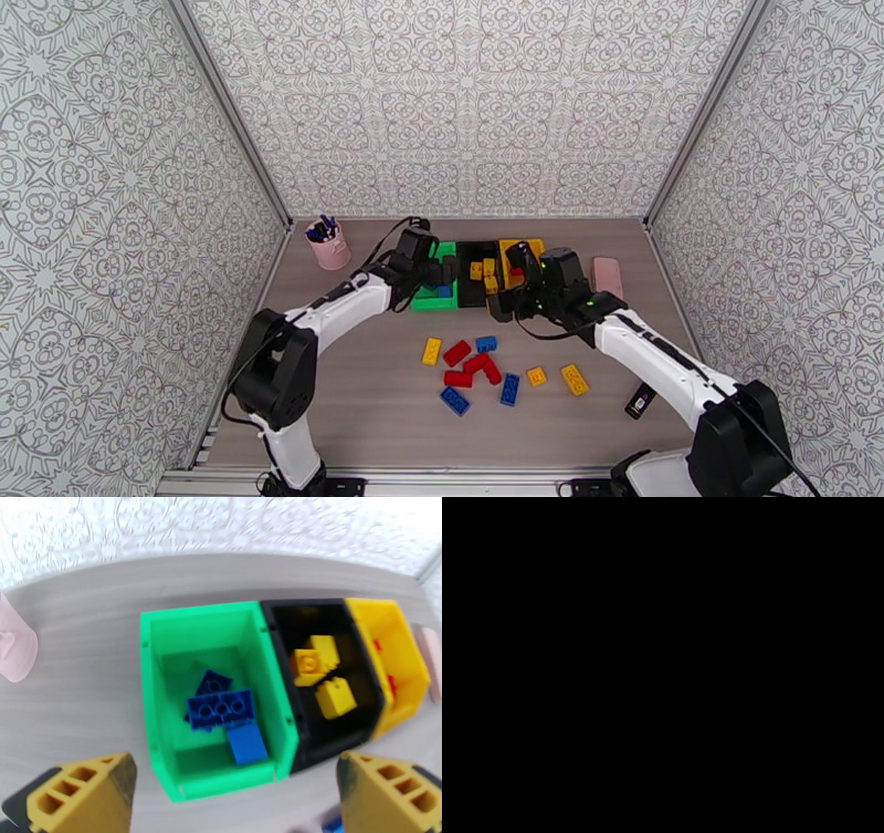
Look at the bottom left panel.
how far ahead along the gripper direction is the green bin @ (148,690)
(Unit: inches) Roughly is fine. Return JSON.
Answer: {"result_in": 4}
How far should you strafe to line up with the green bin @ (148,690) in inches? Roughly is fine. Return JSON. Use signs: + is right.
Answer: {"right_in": -3}
